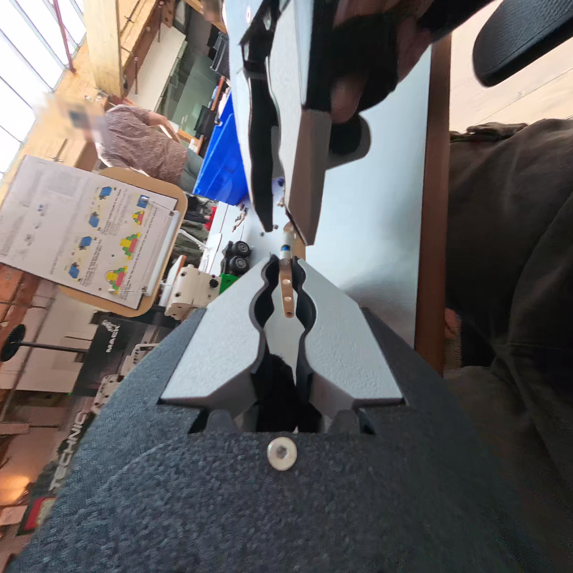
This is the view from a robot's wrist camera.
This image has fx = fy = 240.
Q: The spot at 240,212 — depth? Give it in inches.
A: 22.2 inches, roughly.
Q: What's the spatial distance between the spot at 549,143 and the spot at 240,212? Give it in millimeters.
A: approx 492 millimeters
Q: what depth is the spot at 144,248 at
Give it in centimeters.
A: Depth: 57.9 centimeters.
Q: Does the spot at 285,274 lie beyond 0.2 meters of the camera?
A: No
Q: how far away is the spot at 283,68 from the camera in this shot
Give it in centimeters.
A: Its depth is about 11.0 centimeters.
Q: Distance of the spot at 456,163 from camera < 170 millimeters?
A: No
